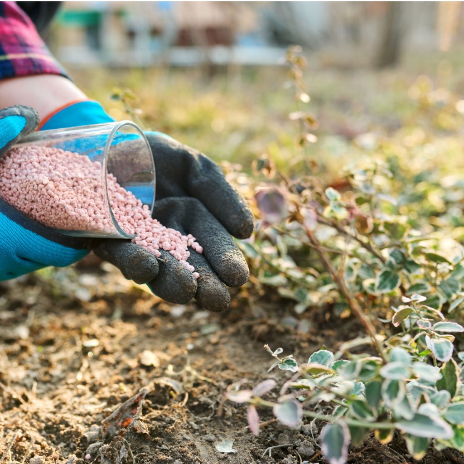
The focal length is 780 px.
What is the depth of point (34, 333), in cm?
64.5
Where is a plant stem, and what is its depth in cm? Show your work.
Position in the image: (346, 293)
Edges: (302, 224), (385, 361)
Size in pixels = sqrt((385 - 302)^2 + (361 - 224)^2) = 160 px
True size: about 9.9 cm
Depth = focal length * true size / size in pixels = 780 * 9.9 / 160 = 48.3 cm
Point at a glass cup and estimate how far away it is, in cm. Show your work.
Position in the image: (112, 159)
Edges: (77, 128), (151, 212)
Size in pixels = sqrt((151 - 77)^2 + (212 - 128)^2) = 112 px
True size: about 7.8 cm
Depth = focal length * true size / size in pixels = 780 * 7.8 / 112 = 54.3 cm
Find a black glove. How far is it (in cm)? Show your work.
Position in the image: (193, 215)
Edges: (189, 147), (189, 299)
Size in pixels = 299 - 147 = 152 px
True size: about 10.1 cm
Depth = focal length * true size / size in pixels = 780 * 10.1 / 152 = 51.8 cm
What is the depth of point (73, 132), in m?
0.537
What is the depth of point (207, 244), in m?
0.504
